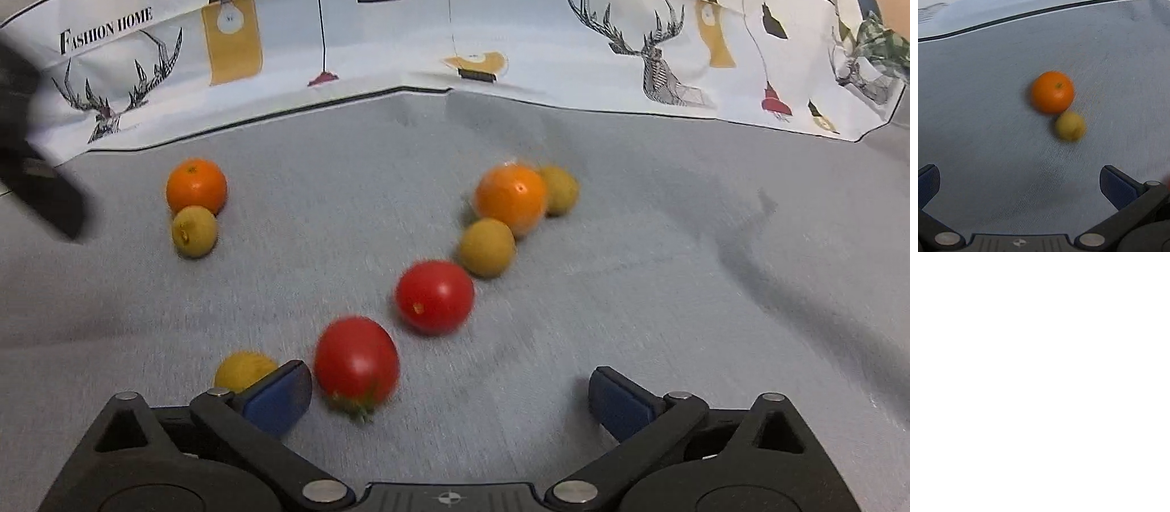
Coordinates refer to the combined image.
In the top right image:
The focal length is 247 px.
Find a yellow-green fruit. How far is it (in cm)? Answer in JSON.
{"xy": [1070, 126], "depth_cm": 19.9}
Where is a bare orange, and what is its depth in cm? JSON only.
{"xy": [1052, 92], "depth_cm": 20.2}
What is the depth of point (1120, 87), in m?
0.228
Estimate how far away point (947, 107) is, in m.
0.222
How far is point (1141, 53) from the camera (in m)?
0.244
